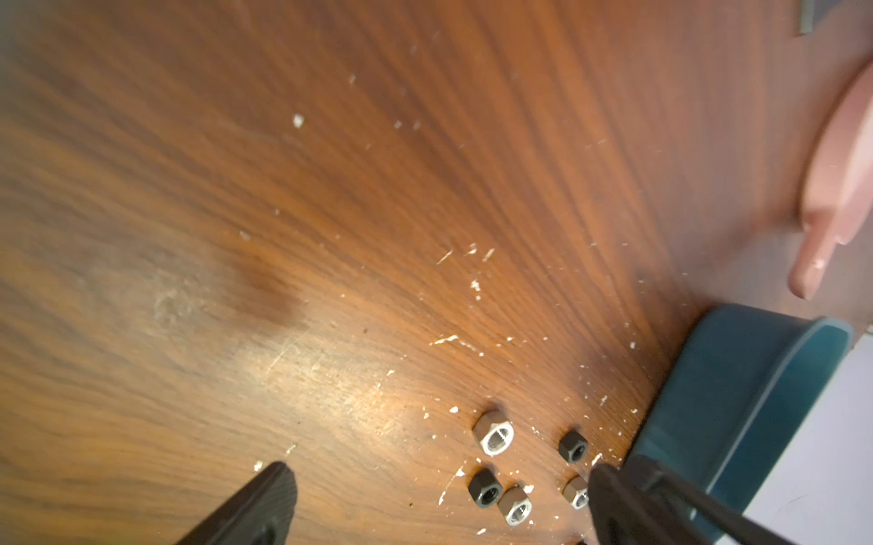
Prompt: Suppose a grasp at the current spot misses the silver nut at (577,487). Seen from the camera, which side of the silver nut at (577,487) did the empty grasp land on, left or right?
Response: left

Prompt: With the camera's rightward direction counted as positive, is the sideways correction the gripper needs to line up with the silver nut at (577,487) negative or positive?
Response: positive

